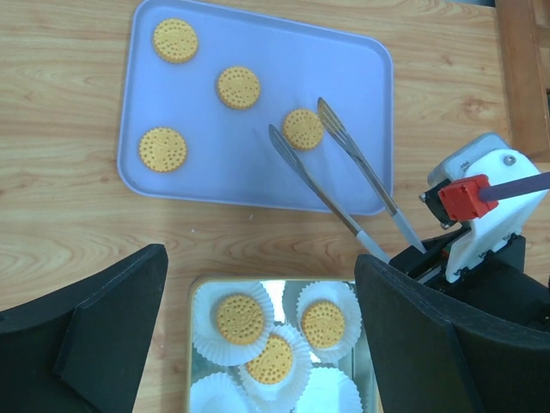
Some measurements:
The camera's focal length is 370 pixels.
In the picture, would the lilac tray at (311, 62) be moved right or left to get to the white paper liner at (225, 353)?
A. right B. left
B. left
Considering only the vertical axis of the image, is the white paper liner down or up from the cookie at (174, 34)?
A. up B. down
B. down
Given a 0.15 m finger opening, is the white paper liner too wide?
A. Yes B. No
B. No
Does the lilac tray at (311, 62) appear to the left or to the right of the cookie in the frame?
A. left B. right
B. right
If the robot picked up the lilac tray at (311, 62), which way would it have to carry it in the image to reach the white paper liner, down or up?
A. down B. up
A. down
